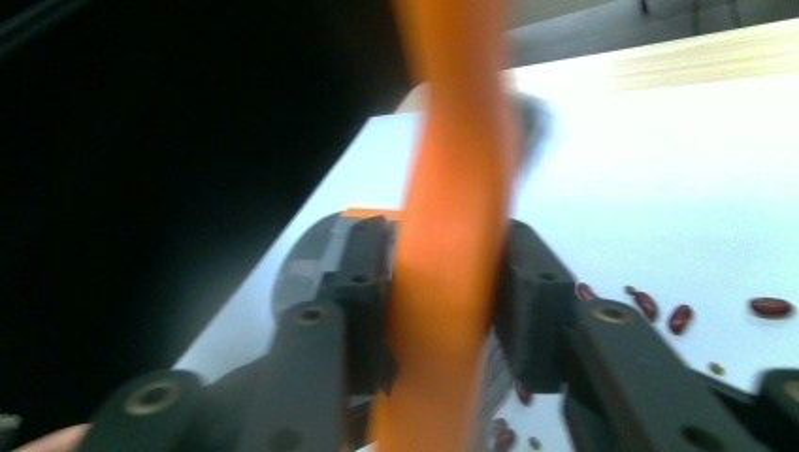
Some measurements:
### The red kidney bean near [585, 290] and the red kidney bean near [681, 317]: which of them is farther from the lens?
the red kidney bean near [585, 290]

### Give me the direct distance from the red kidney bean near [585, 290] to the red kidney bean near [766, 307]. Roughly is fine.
81 mm

